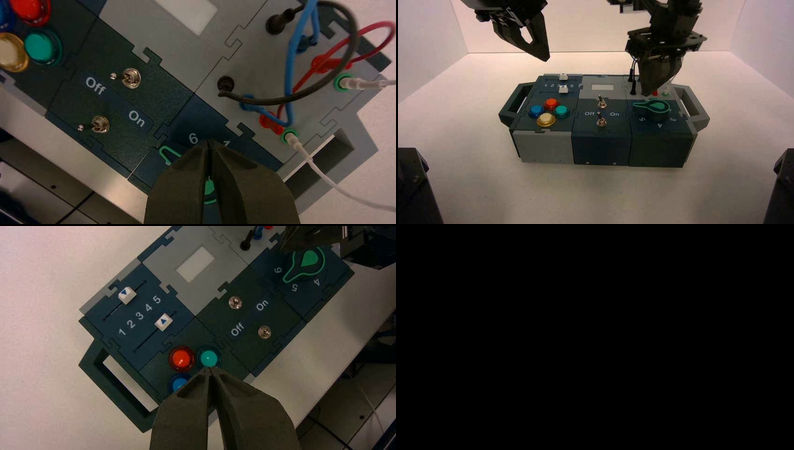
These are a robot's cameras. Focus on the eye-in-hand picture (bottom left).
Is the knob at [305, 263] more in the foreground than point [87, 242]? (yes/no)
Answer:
yes
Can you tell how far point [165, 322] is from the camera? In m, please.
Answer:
0.239 metres
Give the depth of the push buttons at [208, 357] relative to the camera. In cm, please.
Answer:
24.3 centimetres
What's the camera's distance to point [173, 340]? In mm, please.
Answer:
251 millimetres
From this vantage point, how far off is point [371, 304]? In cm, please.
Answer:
34.8 centimetres
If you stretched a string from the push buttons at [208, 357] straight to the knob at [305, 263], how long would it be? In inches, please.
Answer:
6.5 inches
